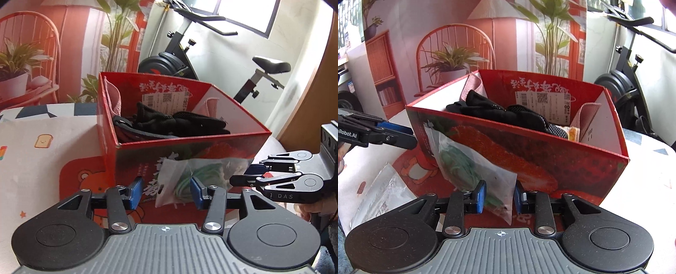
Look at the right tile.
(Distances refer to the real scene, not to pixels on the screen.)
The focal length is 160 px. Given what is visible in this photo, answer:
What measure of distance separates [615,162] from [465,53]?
2.569 ft

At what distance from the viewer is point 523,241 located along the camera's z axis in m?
0.05

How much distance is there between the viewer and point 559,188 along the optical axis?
0.534ft

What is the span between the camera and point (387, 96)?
749 millimetres

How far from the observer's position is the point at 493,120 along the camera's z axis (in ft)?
0.88

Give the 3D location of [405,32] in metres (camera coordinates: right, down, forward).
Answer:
(-0.484, -0.589, 0.538)

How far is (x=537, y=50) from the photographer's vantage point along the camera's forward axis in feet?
2.19

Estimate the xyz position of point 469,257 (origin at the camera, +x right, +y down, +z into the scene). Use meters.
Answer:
(-0.010, 0.037, 0.043)

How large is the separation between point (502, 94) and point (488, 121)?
25.0 centimetres

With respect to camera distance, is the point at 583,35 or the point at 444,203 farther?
the point at 583,35

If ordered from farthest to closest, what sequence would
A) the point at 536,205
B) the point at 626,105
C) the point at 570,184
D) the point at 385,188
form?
1. the point at 626,105
2. the point at 385,188
3. the point at 570,184
4. the point at 536,205

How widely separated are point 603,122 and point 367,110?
157.4 cm

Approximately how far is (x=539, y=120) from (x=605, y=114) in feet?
0.38

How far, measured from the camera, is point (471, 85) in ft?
1.13

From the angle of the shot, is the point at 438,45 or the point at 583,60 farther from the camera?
the point at 583,60

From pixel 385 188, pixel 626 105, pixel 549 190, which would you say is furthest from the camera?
pixel 626 105

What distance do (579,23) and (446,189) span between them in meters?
0.93

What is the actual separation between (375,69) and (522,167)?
3.296ft

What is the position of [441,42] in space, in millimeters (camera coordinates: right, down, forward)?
(-288, -521, 612)

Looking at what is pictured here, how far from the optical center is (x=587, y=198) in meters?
0.15

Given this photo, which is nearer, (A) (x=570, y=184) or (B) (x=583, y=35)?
(A) (x=570, y=184)

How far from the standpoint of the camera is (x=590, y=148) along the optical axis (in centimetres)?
11.7

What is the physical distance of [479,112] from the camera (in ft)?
0.90
